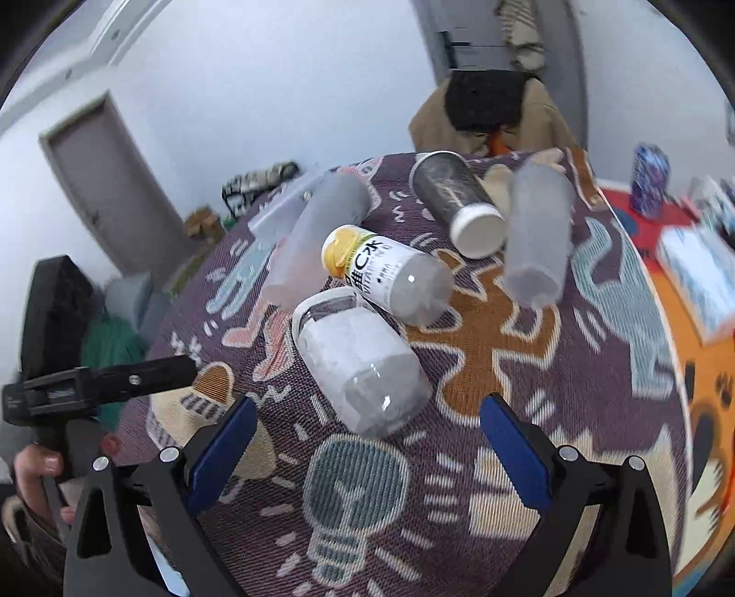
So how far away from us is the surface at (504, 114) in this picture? That's 61.1 cm.
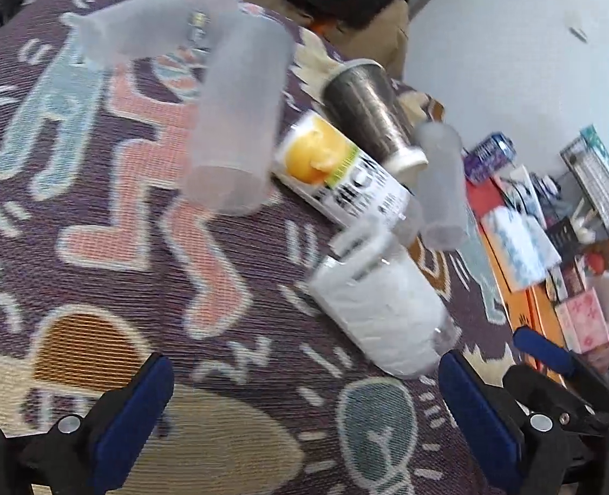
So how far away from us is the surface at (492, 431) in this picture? That's 6.9 cm.
